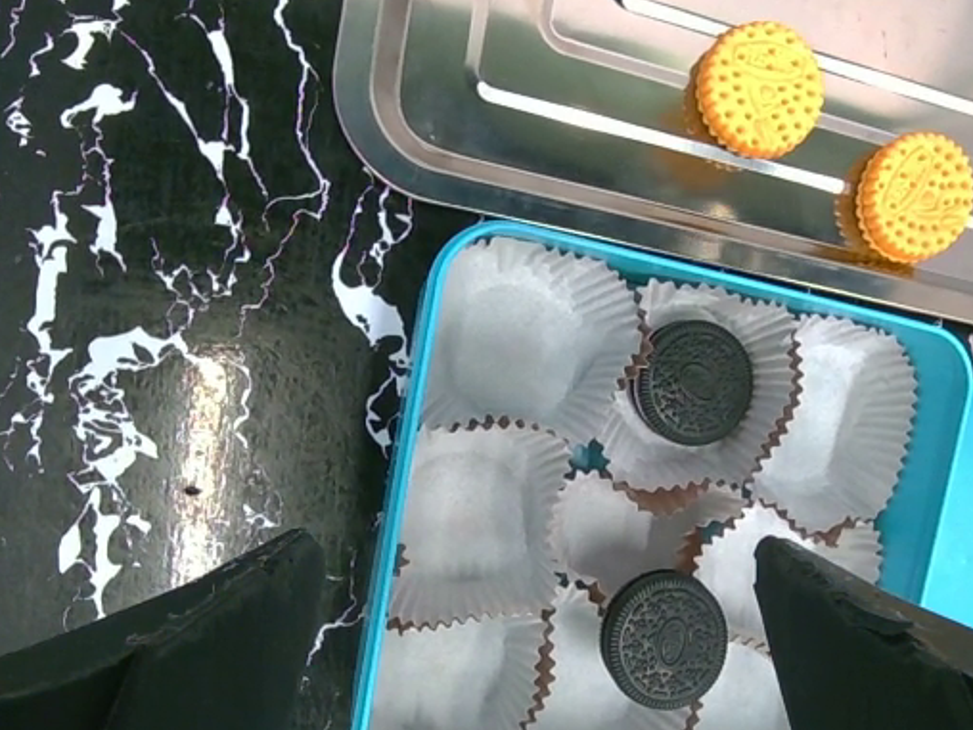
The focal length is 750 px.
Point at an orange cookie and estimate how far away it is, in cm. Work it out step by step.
Position in the image: (761, 77)
Edges: (730, 31), (789, 150)
Size in the image = √((789 - 730)² + (150 - 31)²) = 133 px
Physical size ≈ 4.7 cm
Distance from the camera = focal length × physical size / size in the image = 750 × 4.7 / 133 = 26.5 cm
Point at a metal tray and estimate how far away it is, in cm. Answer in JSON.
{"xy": [514, 104], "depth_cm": 26.1}
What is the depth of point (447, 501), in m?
0.267
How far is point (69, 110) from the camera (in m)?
0.232
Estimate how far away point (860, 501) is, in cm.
28.5
